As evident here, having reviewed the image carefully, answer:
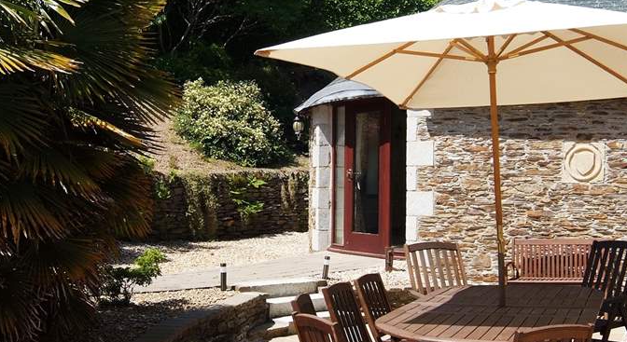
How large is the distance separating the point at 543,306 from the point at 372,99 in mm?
7296

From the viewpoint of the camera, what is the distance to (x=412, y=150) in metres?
10.3

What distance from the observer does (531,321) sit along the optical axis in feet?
15.0

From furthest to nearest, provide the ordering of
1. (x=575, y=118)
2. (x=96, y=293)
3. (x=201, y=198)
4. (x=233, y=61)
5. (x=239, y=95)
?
1. (x=233, y=61)
2. (x=239, y=95)
3. (x=201, y=198)
4. (x=575, y=118)
5. (x=96, y=293)

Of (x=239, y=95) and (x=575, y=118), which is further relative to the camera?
(x=239, y=95)

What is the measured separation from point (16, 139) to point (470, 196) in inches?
253

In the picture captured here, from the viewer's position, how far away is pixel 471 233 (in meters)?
9.90

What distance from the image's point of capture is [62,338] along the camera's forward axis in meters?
5.45

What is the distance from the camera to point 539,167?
380 inches

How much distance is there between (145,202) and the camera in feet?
18.1

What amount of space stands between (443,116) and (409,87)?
151 inches

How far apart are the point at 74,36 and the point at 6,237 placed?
4.43ft

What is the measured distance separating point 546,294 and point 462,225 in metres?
4.33

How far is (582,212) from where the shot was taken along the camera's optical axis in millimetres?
9518

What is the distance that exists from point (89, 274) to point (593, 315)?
3107 millimetres

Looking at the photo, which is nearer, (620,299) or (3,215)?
(3,215)

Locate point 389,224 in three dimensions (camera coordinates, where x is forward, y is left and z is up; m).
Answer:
(11.99, -1.11, -0.78)

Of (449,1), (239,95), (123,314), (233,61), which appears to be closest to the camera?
(123,314)

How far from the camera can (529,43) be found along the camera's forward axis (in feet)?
17.5

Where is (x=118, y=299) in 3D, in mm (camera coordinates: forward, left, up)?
(7134, 1729, -1138)

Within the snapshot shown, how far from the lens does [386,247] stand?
39.1ft

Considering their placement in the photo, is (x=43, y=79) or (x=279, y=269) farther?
(x=279, y=269)

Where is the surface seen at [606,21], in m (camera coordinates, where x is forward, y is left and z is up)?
(4.11, -1.44, 0.73)
